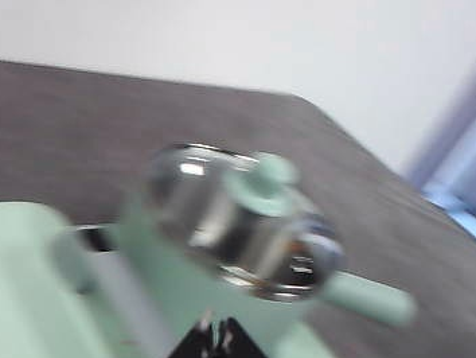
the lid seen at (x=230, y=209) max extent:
6 inches
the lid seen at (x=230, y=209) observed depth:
16 inches
